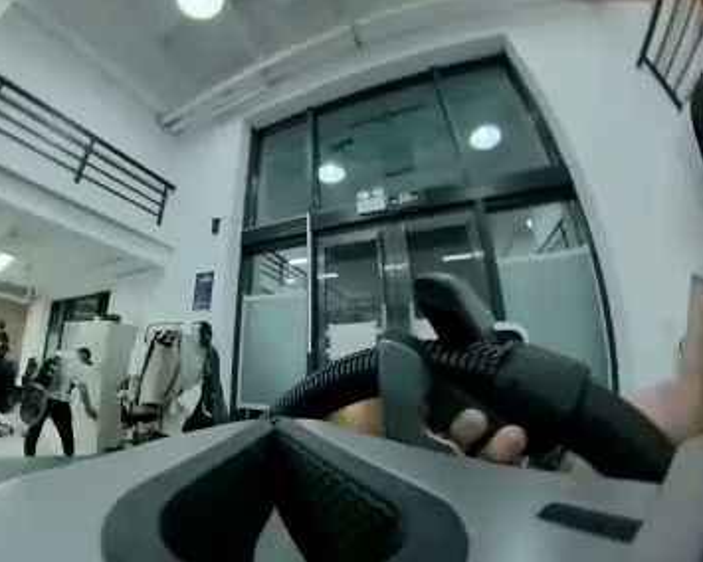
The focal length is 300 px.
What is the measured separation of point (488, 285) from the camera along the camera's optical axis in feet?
9.04

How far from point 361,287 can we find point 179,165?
3535 mm

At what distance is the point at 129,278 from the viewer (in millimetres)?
3795

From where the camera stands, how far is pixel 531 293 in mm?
2639

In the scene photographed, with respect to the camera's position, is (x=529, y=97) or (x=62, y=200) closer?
(x=62, y=200)

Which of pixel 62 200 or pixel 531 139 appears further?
pixel 531 139

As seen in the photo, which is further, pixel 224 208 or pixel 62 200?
pixel 224 208

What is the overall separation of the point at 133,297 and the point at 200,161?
2.34m

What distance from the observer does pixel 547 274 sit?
8.668 ft

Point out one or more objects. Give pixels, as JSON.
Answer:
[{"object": "hose", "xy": [531, 386]}]

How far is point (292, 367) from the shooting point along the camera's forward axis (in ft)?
10.22

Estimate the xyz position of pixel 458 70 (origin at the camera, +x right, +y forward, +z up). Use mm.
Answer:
(1533, 3527, 2714)

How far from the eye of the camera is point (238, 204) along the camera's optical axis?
12.008 feet

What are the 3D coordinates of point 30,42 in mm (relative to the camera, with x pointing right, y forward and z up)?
(-3611, 1651, 2987)

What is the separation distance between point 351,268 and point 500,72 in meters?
3.19

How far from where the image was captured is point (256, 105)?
12.749ft

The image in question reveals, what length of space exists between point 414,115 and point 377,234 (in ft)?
5.60

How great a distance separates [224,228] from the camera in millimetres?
3445
